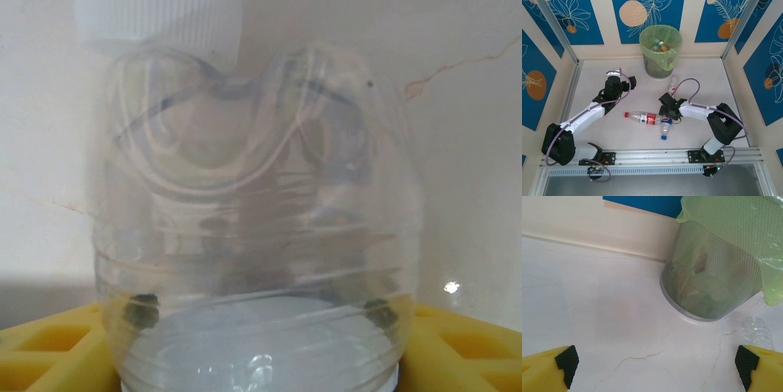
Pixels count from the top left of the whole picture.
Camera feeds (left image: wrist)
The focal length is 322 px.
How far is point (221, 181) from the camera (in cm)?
9.6
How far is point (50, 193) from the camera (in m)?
0.12
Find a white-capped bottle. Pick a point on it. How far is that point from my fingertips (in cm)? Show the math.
Where the fingertips would meet: at (264, 310), depth ≈ 9.4 cm
White-capped bottle: at (261, 204), depth ≈ 9.6 cm
Ahead = object depth − fingertip depth = 9.6 − 9.4 = 0.2 cm
Right of the fingertips ≈ -0.1 cm
Down from the fingertips ≈ -3.1 cm
Straight-line distance = √(ahead² + right² + down²) = √(0.2² + (-0.1)² + (-3.1)²) = 3.1 cm
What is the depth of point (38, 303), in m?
0.13
